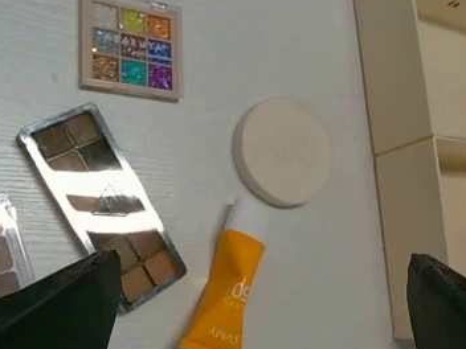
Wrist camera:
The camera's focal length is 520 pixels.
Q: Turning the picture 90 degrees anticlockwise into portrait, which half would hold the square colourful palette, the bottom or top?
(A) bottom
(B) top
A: A
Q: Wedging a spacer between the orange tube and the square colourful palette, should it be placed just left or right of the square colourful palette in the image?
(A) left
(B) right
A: B
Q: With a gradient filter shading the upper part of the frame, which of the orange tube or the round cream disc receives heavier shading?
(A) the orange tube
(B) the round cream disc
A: B
